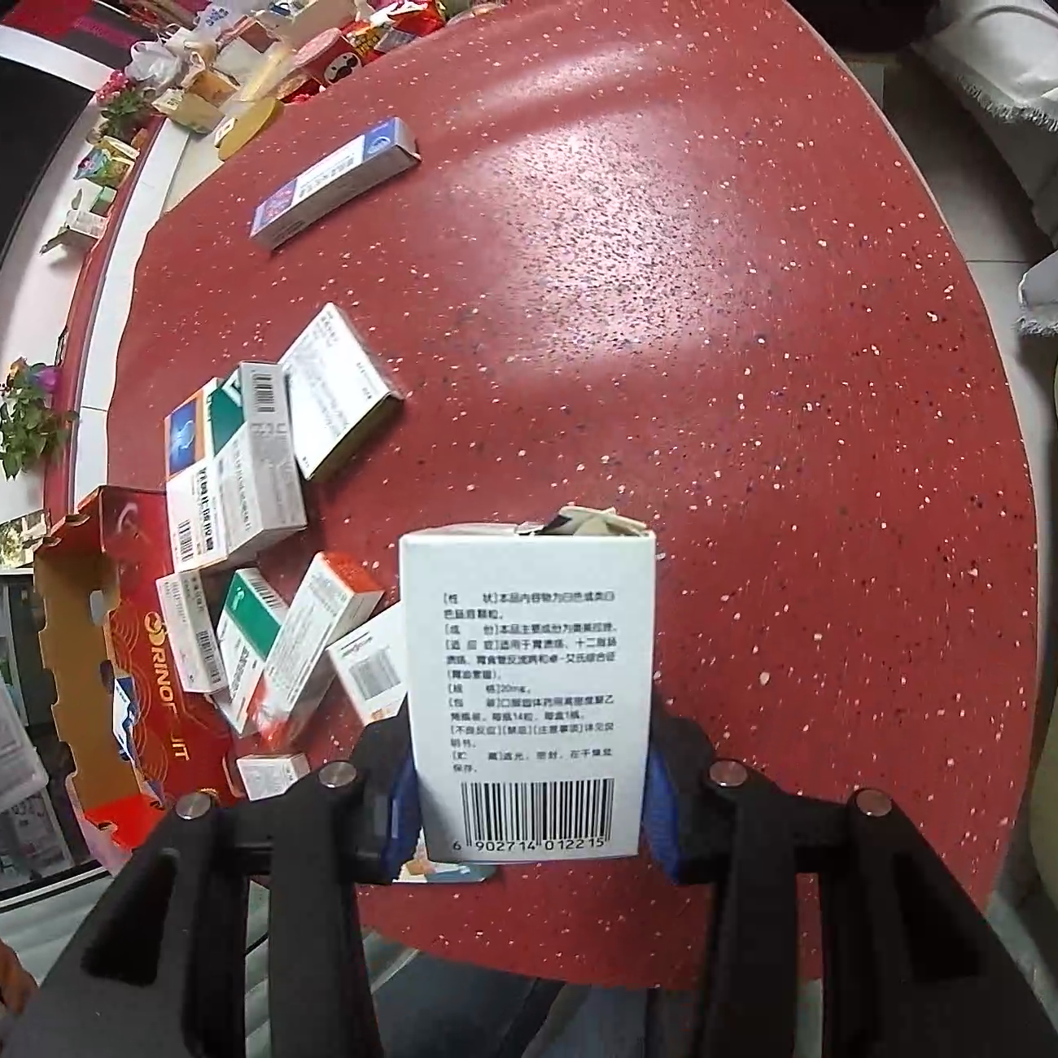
The real width of the white medicine box is roughly 4.5 cm.
